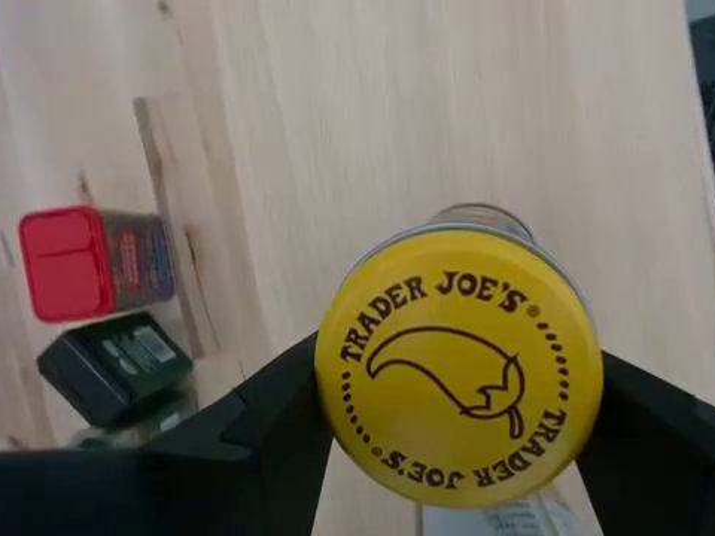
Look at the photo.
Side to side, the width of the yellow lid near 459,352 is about 4.7 centimetres.
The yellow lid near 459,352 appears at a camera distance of 7.7 centimetres.
